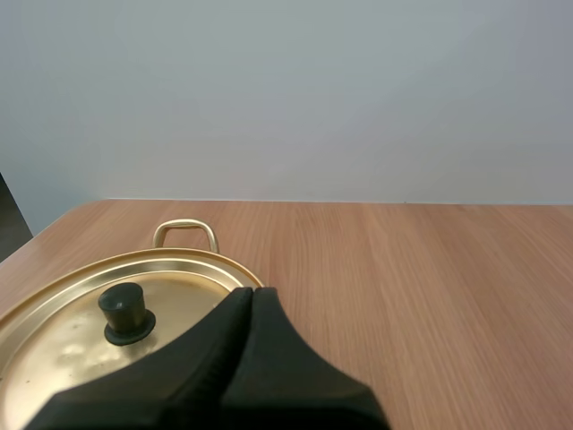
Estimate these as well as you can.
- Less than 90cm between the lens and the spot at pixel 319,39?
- Yes
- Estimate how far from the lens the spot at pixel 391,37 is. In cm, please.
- Approximately 39.7cm
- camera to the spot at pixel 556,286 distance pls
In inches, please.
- Approximately 13.4in
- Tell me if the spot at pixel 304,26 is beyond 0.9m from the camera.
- No
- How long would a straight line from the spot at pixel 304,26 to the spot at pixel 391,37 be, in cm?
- Approximately 10.0cm
